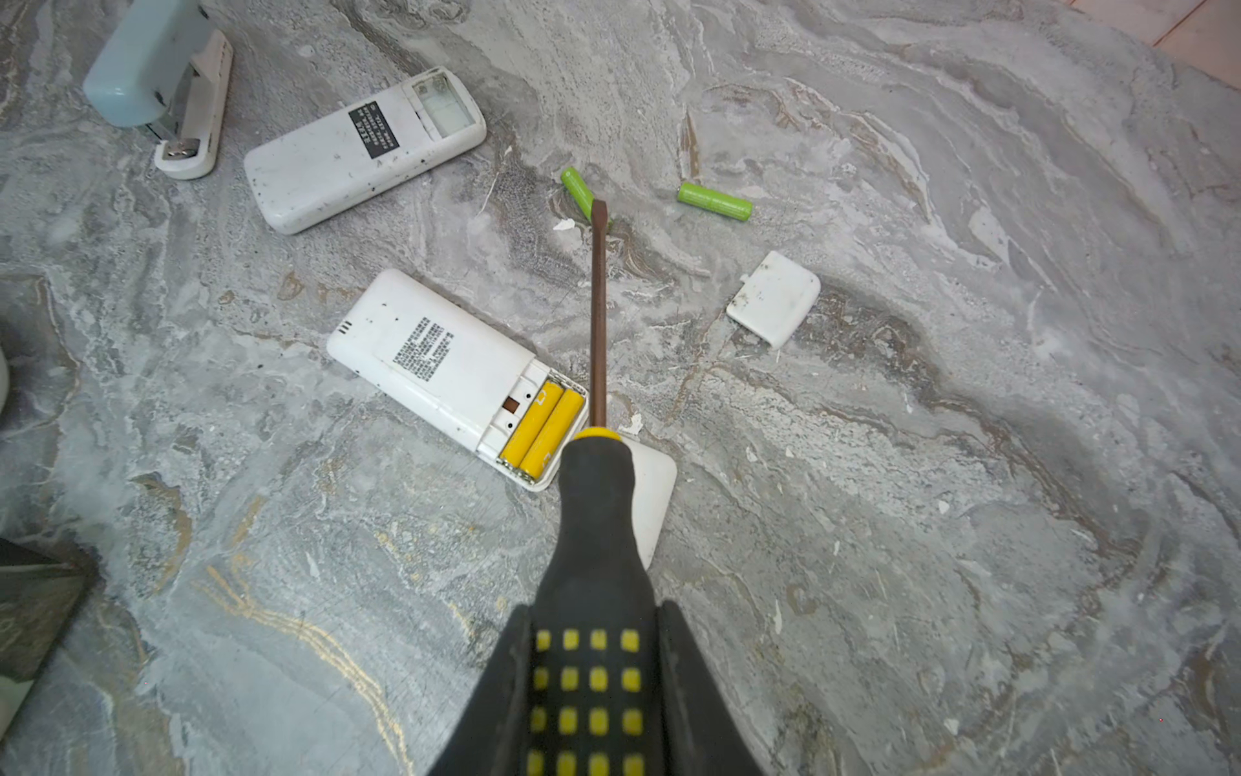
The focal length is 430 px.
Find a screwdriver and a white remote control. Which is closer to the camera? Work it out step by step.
Screwdriver: pixel (596, 696), depth ≈ 6.9 cm
White remote control: pixel (398, 133), depth ≈ 25.0 cm
Comparison: 6.9 < 25.0
Closer: screwdriver
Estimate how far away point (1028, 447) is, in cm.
22.1
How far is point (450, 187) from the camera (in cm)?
26.1
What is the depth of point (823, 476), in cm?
21.5
